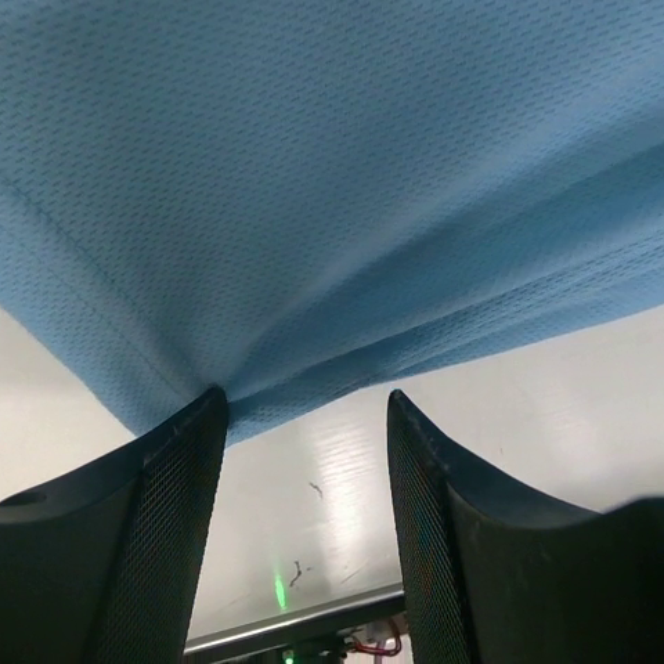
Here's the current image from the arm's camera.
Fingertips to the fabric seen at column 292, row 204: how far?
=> The gap between the jaw tips and the fabric seen at column 292, row 204 is about 2.4 inches.
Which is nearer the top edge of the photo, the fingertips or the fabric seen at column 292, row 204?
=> The fabric seen at column 292, row 204 is nearer the top of the photo than the fingertips.
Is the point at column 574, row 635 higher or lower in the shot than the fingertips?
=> The point at column 574, row 635 is lower in the shot.
